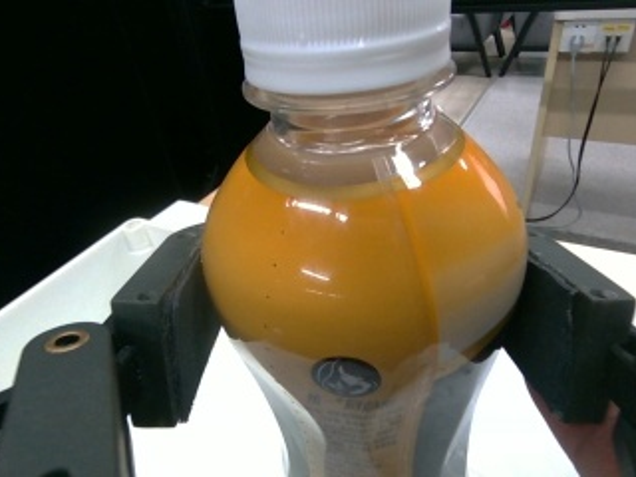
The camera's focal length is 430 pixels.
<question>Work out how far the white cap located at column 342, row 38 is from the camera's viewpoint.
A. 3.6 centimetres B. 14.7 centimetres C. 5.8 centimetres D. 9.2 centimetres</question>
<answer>C.</answer>
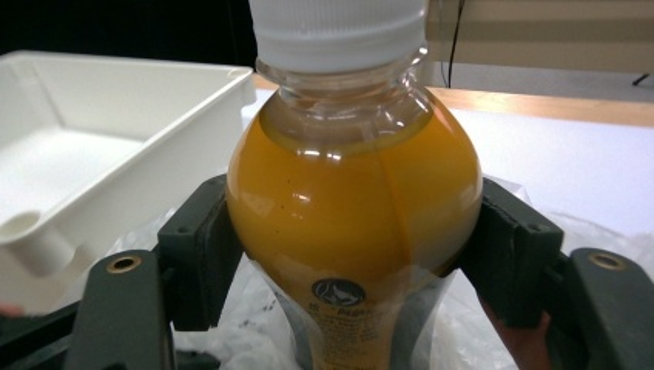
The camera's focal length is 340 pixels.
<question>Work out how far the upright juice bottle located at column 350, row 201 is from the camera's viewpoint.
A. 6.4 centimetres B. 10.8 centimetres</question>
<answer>A.</answer>
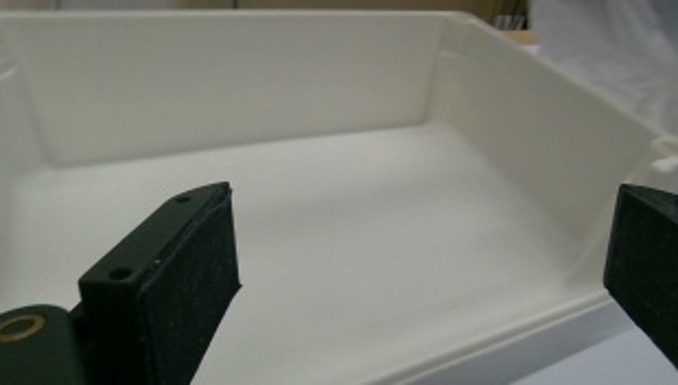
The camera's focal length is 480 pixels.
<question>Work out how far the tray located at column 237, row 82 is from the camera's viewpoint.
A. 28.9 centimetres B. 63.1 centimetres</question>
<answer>A.</answer>
